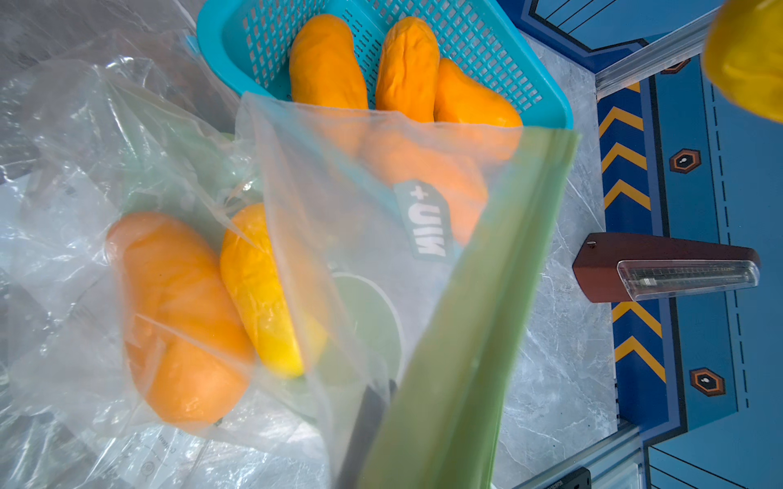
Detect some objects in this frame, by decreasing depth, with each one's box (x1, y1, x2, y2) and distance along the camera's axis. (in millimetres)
dark red device: [573, 233, 761, 303]; 471 mm
yellow mango: [434, 59, 522, 162]; 335 mm
yellow mango: [376, 17, 440, 123]; 293 mm
yellow mango: [289, 14, 369, 156]; 242 mm
turquoise plastic basket: [197, 0, 573, 129]; 208 mm
yellow mango: [220, 204, 326, 378]; 177 mm
yellow mango: [106, 212, 256, 431]; 170 mm

